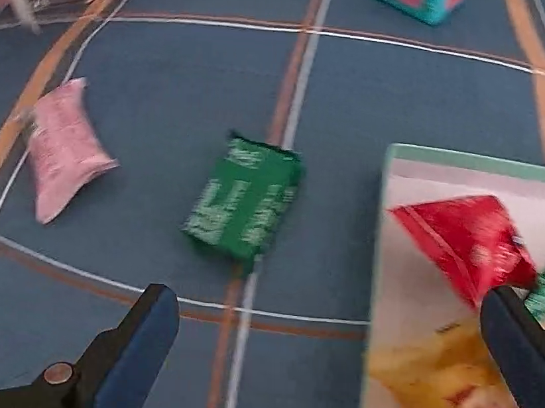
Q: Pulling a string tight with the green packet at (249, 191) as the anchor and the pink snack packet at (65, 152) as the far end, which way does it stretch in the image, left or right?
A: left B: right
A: A
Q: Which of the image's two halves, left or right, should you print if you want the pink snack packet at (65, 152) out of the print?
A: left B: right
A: B
